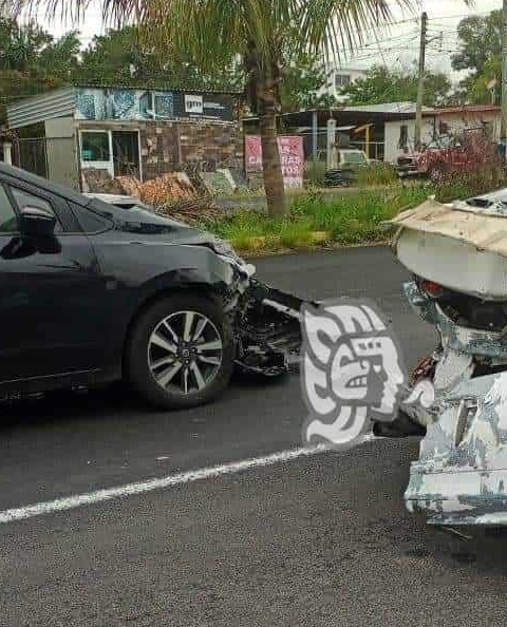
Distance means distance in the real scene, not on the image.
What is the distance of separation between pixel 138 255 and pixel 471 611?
282 centimetres

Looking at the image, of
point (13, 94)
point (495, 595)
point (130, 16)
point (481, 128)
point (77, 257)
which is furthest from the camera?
point (13, 94)

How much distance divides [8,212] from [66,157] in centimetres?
2376

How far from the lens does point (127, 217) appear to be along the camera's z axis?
16.6ft

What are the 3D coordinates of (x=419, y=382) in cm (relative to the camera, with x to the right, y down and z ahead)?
(75, 31, 372)

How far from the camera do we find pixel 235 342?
537cm

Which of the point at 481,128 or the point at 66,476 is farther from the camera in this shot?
the point at 481,128

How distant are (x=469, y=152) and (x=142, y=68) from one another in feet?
124

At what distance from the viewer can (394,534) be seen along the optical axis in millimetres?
3418

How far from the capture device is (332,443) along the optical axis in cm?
453

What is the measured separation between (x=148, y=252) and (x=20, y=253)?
74cm

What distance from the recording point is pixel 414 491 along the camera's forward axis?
2972 mm

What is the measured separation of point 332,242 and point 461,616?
11.3 meters

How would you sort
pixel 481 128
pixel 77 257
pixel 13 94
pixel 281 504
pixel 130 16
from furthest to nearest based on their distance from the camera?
pixel 13 94 → pixel 481 128 → pixel 130 16 → pixel 77 257 → pixel 281 504

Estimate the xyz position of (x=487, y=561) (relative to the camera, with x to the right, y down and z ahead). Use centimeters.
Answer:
(90, 95, 319)

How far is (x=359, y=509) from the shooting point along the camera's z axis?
3.67 m

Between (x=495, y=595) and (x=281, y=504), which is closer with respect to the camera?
(x=495, y=595)

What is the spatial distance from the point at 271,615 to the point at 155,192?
18.4m

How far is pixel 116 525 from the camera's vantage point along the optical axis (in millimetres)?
3594

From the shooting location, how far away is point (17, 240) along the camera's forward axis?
4.53 m

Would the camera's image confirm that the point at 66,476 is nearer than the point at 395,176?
Yes

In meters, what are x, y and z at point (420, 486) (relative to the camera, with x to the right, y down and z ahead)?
(0.60, 0.61, 2.95)

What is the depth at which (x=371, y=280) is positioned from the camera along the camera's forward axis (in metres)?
10.3
